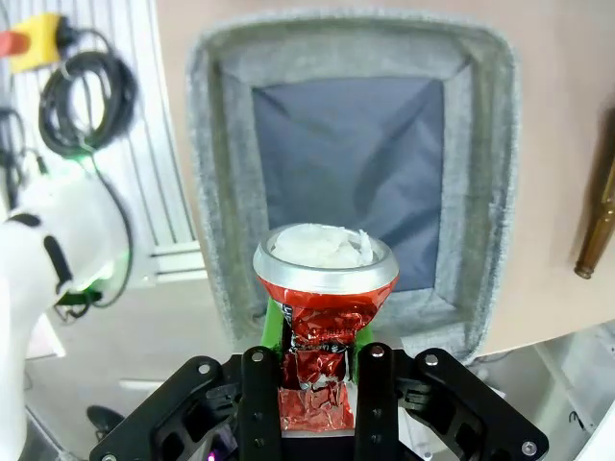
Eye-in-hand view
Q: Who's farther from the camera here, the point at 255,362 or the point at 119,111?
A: the point at 119,111
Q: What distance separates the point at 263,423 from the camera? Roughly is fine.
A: 9 centimeters
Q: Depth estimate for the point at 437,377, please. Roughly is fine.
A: 10 centimeters
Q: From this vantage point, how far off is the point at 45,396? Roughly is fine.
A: 142 centimeters
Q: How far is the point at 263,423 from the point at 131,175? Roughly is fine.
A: 45 centimeters
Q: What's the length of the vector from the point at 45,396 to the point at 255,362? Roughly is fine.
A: 212 centimeters
